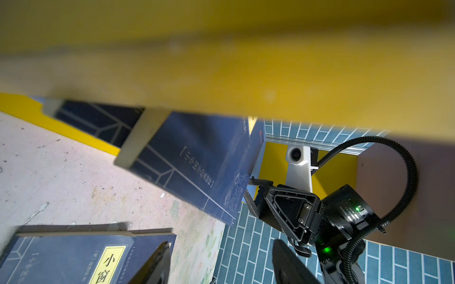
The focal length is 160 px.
- Horizontally, is the gripper to the left or right of the book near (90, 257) in the frame?
(a) right
(b) left
- (a) right
- The gripper should back off from the yellow label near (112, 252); which way should it move sideways?
(a) left
(b) right
- (b) right
